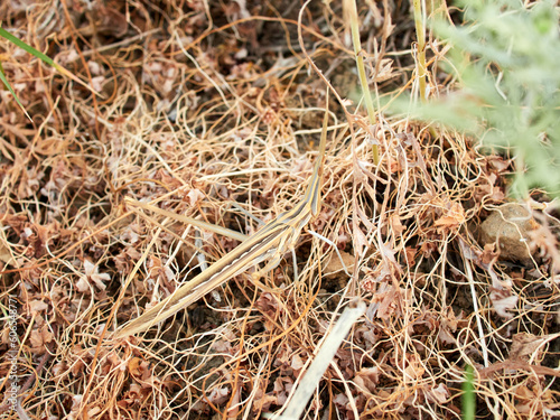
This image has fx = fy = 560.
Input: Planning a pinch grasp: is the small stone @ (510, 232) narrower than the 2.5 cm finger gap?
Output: yep
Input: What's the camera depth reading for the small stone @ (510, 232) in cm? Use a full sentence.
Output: The depth at the small stone @ (510, 232) is 12 cm.
